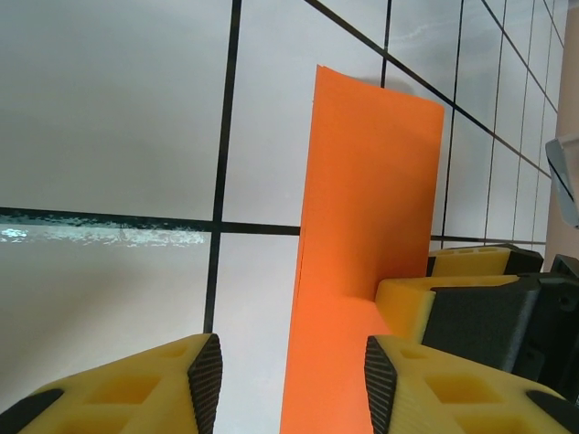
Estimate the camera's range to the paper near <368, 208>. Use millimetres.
185 millimeters
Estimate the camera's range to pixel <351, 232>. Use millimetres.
179 millimeters
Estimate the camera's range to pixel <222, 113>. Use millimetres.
128 millimeters
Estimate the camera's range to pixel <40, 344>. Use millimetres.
93 millimeters
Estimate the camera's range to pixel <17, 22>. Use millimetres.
86 millimeters
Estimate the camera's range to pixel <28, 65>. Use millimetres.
88 millimeters
